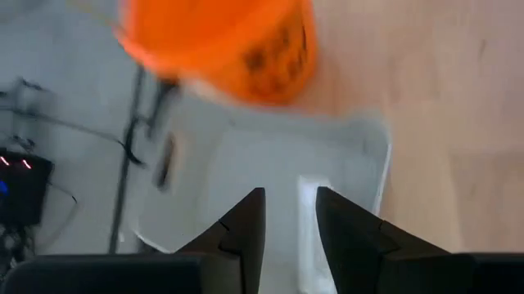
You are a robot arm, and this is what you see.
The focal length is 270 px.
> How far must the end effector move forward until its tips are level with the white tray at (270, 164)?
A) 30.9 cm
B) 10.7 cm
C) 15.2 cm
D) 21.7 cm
C)
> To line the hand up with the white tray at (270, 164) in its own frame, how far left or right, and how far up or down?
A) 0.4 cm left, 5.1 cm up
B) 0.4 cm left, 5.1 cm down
B)
